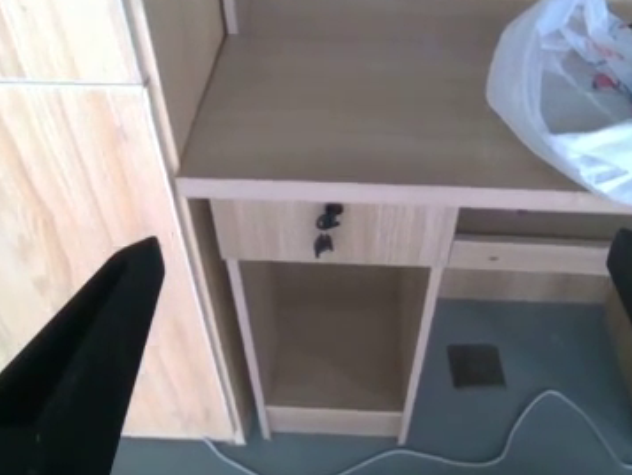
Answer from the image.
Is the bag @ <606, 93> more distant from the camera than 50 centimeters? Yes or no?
Yes.
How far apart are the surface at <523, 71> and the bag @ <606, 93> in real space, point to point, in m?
0.188 meters.
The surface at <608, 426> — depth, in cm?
113.0 centimeters.
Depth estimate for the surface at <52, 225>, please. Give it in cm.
69.8 centimeters.
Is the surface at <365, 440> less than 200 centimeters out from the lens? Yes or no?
Yes.
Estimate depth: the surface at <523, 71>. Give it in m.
0.655 meters.
